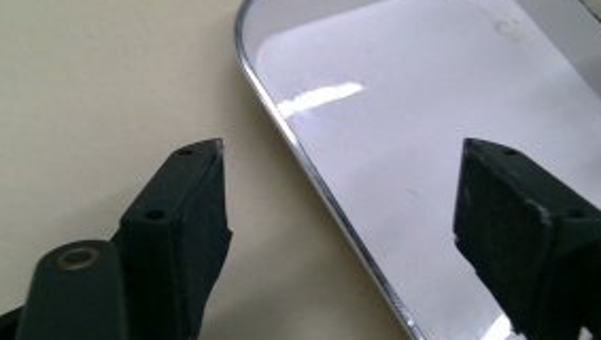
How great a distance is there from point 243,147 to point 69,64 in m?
0.06

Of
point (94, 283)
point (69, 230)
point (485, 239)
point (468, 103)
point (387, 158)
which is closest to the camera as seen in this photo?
point (94, 283)

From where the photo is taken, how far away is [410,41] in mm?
183

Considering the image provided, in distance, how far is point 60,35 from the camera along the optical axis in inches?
5.73

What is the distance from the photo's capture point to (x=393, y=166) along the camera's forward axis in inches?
6.09

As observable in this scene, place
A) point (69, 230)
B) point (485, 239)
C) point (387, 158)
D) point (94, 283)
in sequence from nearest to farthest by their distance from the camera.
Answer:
1. point (94, 283)
2. point (485, 239)
3. point (69, 230)
4. point (387, 158)

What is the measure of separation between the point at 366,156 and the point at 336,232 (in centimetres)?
3.0

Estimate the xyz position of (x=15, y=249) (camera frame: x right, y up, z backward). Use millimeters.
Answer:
(-71, -20, -116)

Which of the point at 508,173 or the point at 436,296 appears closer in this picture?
the point at 508,173

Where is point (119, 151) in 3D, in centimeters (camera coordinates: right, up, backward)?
(-5.2, 0.5, -13.4)

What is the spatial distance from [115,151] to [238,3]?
0.07 metres

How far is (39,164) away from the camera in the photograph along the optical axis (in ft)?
0.41

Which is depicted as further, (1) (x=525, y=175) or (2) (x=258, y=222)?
(2) (x=258, y=222)

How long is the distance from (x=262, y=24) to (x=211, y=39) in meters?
0.02

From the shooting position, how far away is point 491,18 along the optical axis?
0.20m

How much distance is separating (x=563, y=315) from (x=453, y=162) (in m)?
0.09

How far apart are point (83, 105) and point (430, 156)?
11.2 cm

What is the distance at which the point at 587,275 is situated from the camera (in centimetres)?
7.1

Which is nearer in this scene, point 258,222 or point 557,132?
point 258,222

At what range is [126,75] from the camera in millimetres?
145

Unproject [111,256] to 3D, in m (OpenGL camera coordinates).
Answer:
(-0.029, -0.013, -0.070)

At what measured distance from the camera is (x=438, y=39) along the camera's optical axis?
0.615 feet

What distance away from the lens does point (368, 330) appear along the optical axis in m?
0.13
